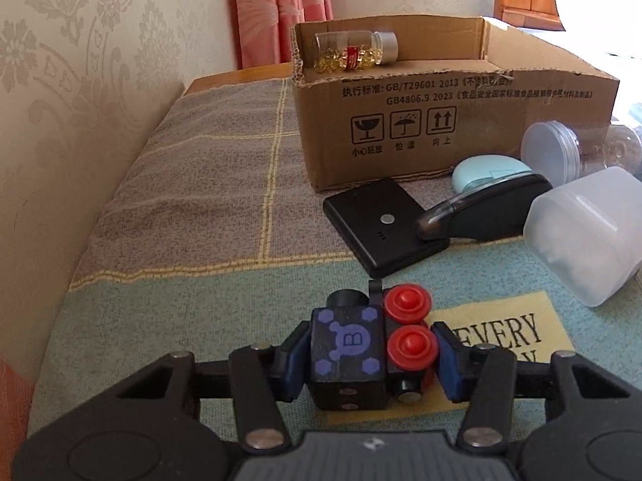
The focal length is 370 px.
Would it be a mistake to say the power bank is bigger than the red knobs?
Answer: No
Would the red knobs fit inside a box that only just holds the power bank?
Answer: Yes
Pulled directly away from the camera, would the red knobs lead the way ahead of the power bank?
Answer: No
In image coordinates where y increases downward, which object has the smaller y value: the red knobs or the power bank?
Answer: The power bank
